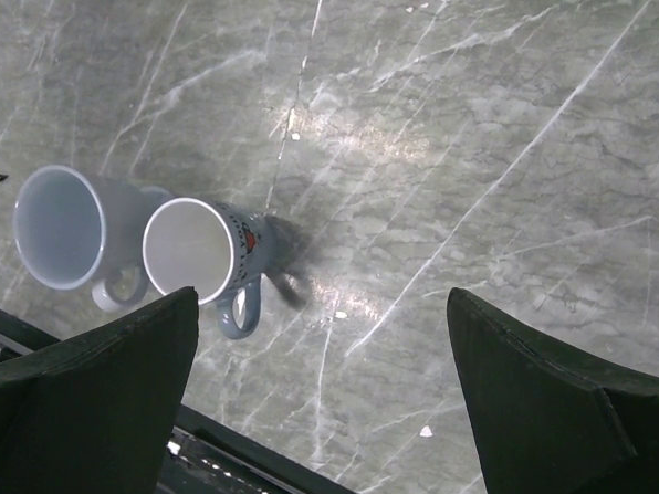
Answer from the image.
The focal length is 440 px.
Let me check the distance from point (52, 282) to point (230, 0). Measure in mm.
255
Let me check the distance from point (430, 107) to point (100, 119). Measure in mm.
302
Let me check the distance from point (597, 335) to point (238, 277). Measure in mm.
235
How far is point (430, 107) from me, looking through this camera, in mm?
303
